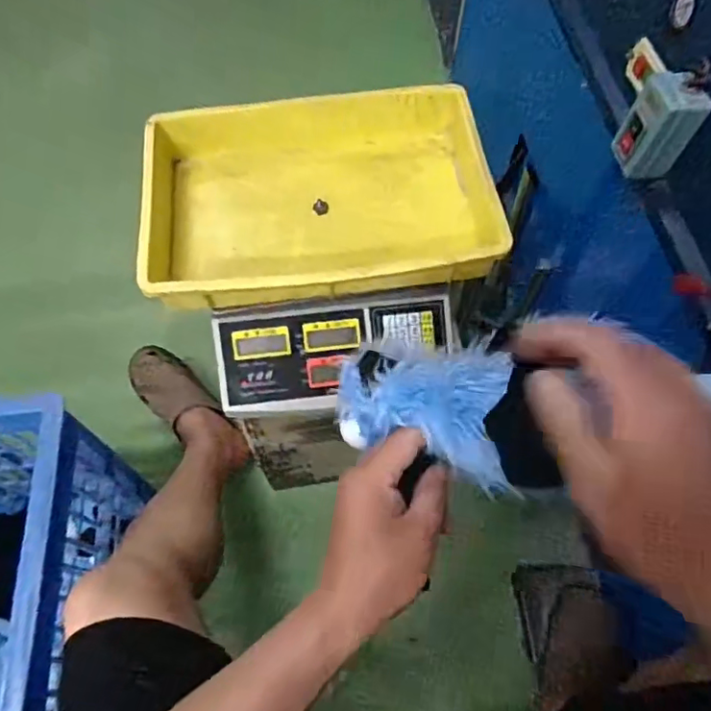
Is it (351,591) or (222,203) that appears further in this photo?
(222,203)

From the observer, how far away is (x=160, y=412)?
1.059 meters

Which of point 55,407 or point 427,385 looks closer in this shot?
point 427,385

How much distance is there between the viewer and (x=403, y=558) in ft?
1.091

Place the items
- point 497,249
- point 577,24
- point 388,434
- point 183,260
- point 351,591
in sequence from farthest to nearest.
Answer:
point 577,24 → point 183,260 → point 497,249 → point 388,434 → point 351,591

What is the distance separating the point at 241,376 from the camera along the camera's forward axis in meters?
0.610

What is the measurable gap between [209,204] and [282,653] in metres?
0.486

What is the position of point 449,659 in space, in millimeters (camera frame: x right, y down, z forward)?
(145, 472, 863)

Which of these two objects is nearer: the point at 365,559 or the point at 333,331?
the point at 365,559

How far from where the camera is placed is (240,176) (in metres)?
0.650

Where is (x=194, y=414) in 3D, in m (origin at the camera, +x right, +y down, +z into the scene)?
(-0.277, 0.102, 0.959)

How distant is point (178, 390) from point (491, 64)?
76.7cm

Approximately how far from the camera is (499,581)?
87.4 cm

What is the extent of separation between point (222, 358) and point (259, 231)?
0.493ft

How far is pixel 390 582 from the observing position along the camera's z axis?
33.1 cm

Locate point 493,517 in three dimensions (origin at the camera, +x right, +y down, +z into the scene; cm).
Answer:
(22.3, 26.2, 90.3)

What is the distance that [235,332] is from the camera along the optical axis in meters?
0.606

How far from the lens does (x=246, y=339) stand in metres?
0.610

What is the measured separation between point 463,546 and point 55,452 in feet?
2.063

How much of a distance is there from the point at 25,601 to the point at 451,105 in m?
0.687

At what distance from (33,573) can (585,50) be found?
36.34 inches

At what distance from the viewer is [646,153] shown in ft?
2.073

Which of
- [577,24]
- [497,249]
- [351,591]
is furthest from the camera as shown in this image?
[577,24]
